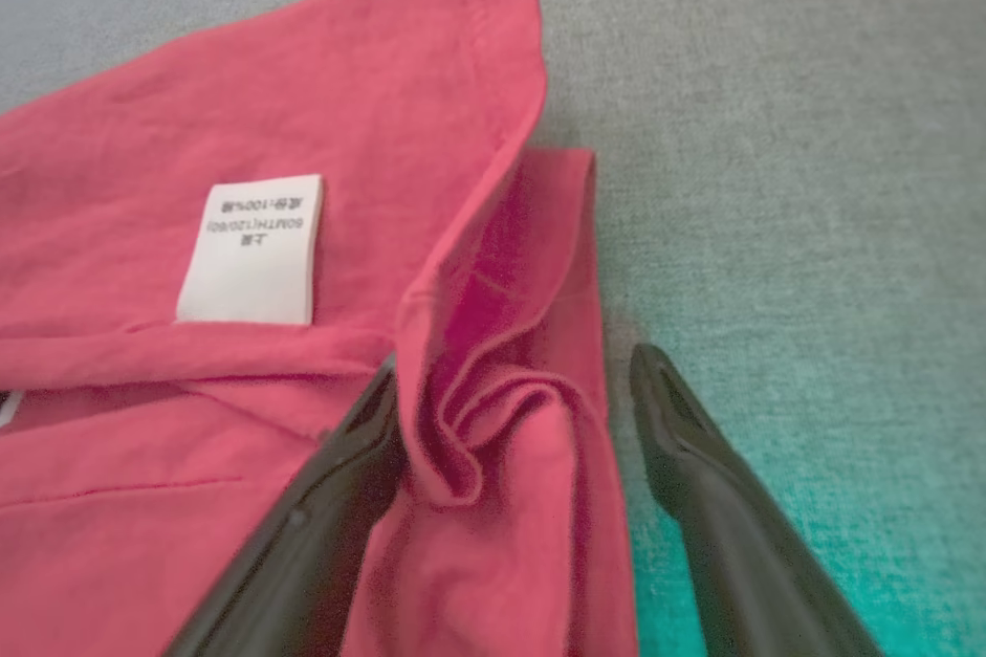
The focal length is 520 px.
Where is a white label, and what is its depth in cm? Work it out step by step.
Position in the image: (253, 252)
Edge pixels: (247, 322), (251, 182)
Span in the image = √((251 − 247)² + (322 − 182)²) = 140 px
Physical span ≈ 3.2 cm
Distance = focal length × physical span / span in the image = 520 × 3.2 / 140 = 11.9 cm
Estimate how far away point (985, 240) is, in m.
0.097
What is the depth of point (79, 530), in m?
0.100
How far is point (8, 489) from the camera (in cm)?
10.3
